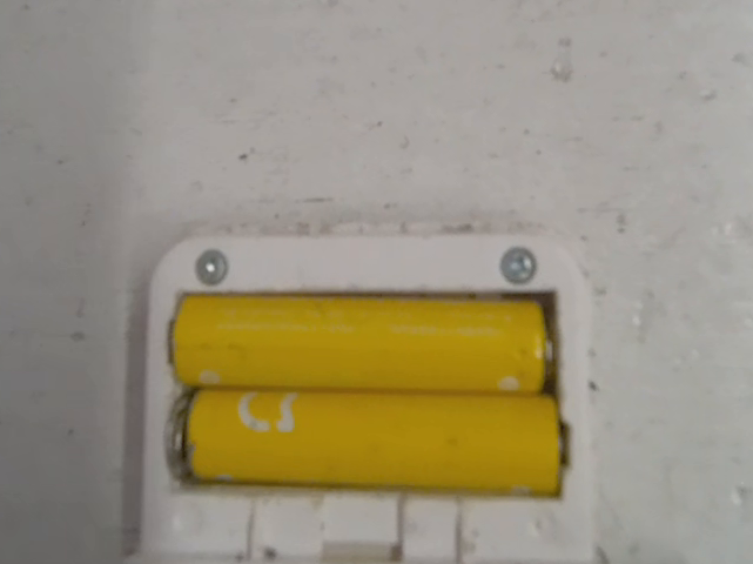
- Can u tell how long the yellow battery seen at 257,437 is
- Around 0.044m.
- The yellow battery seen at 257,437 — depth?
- Around 0.092m.
